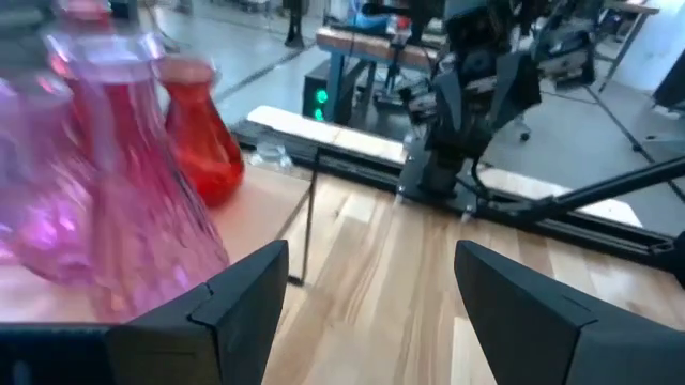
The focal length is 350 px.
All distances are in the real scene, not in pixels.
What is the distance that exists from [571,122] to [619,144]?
464mm

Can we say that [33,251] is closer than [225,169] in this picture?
Yes

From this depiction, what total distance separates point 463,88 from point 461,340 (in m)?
0.269

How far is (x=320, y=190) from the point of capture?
56.3 centimetres

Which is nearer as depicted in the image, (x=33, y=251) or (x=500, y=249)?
(x=33, y=251)

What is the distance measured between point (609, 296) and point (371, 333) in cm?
33.5

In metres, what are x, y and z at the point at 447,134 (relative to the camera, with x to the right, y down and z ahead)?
(0.146, -0.087, 0.490)

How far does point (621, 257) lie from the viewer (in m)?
0.522

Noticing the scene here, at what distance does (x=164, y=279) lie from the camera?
0.168m

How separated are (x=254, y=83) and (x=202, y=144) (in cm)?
296.7

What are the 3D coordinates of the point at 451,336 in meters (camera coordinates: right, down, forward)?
(0.116, 0.154, 0.378)

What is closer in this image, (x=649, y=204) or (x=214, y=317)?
(x=214, y=317)

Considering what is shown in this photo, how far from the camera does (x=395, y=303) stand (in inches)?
15.89

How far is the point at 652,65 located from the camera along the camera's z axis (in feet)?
13.473

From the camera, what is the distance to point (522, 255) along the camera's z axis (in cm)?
50.0

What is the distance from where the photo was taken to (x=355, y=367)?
336mm

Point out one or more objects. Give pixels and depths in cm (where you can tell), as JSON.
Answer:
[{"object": "red vase", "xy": [198, 139], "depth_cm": 24.4}, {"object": "pink vase", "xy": [118, 187]}]

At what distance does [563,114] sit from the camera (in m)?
3.528
